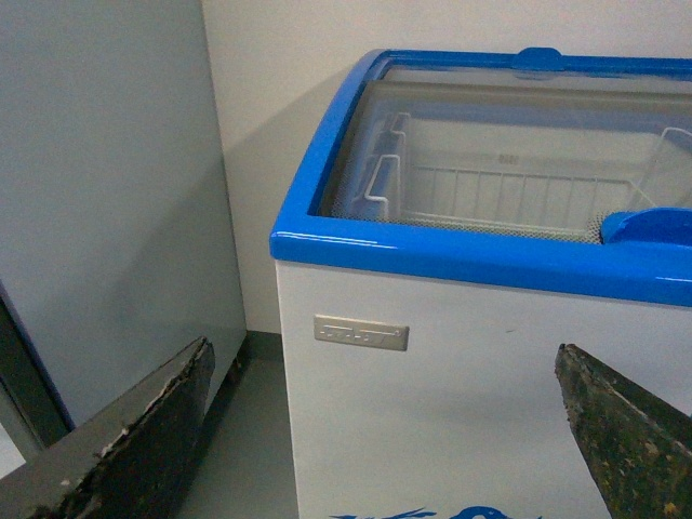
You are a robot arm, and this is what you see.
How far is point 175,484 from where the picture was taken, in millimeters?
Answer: Looks like 85 mm.
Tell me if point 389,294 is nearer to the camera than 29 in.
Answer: Yes
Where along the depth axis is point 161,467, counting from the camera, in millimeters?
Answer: Around 78 mm.
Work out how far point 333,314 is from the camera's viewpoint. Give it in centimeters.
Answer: 32.7 cm or so.
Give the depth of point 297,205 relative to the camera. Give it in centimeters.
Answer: Close to 32.2 cm.
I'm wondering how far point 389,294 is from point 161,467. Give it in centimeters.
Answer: About 23.8 cm apart.
